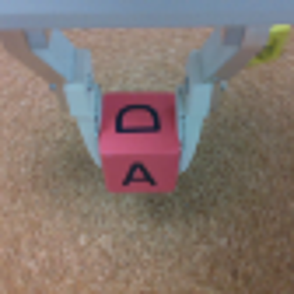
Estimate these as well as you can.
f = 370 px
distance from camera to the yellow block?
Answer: The camera is 293 millimetres from the yellow block.
